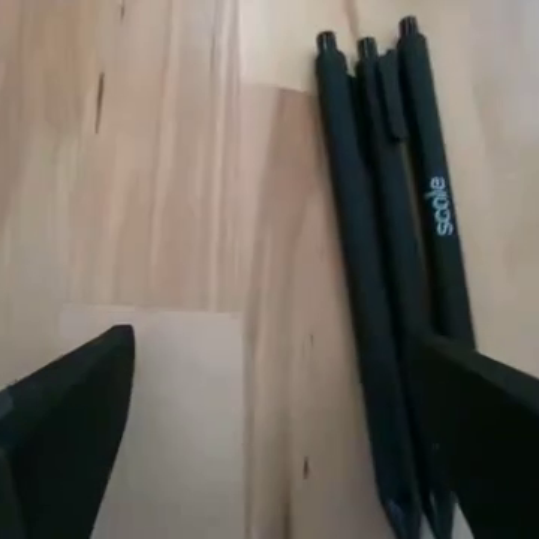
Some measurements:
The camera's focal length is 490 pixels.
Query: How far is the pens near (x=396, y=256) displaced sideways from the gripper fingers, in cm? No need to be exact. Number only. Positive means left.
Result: -3
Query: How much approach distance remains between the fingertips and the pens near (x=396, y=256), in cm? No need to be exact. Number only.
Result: 3
